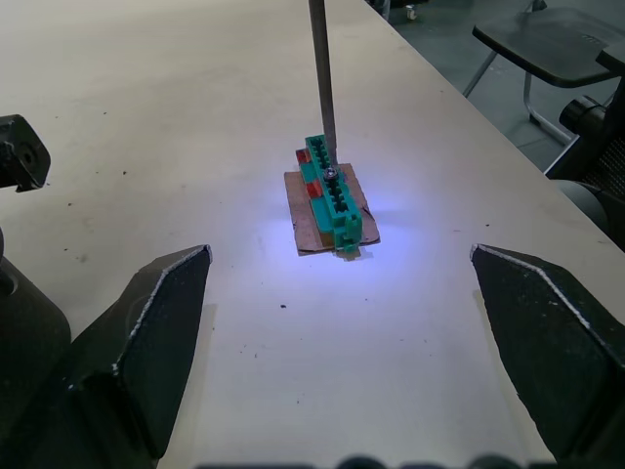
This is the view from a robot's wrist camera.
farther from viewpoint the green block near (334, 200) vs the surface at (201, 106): the surface at (201, 106)
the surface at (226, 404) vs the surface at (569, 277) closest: the surface at (569, 277)
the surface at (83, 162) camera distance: 17.3 cm
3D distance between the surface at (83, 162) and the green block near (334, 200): 12.1 cm
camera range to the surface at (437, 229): 13.5 cm
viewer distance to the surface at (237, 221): 14.3 cm
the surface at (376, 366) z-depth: 10.5 cm
